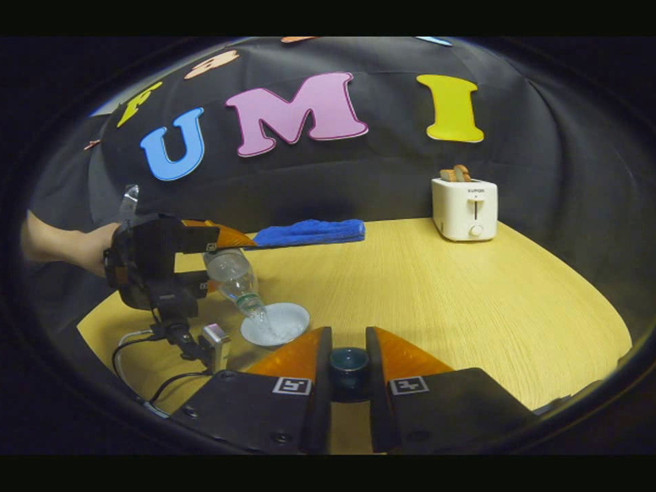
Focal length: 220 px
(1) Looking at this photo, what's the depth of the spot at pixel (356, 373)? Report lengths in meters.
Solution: 0.091
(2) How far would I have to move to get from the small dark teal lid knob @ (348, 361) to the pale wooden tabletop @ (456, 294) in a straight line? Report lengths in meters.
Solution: 0.268
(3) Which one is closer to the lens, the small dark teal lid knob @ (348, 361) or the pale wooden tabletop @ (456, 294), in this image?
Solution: small dark teal lid knob
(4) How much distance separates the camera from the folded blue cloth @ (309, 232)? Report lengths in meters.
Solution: 0.630
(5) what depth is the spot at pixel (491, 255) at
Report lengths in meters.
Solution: 0.367
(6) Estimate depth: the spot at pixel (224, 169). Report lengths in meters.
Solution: 0.631
